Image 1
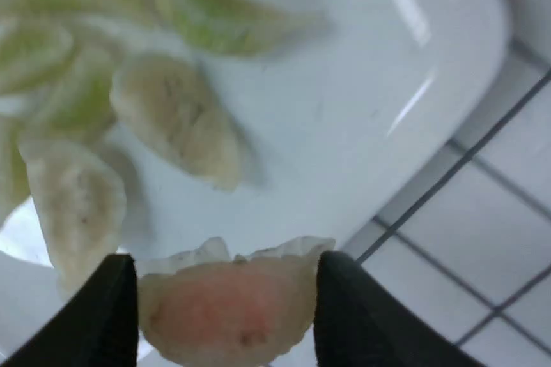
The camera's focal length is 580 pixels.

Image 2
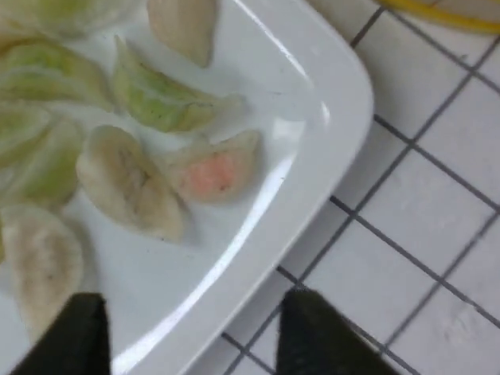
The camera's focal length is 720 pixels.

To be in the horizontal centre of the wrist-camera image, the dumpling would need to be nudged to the right.
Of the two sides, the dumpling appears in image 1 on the left.
